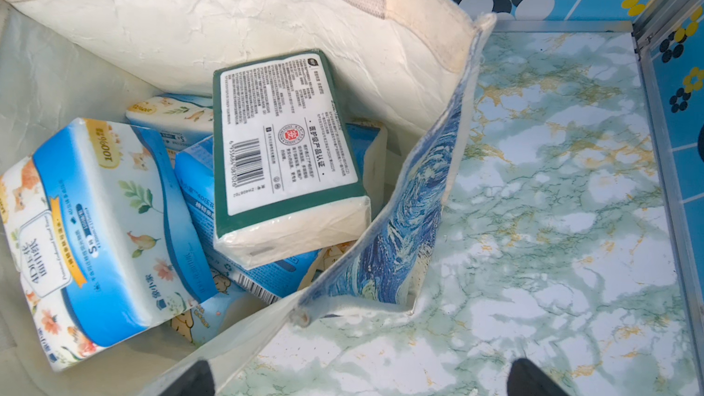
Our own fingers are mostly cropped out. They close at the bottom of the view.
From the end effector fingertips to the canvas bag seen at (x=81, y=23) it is 29.8 centimetres.
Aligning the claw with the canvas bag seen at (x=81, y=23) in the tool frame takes 20.4 centimetres to the left and 9.3 centimetres up.
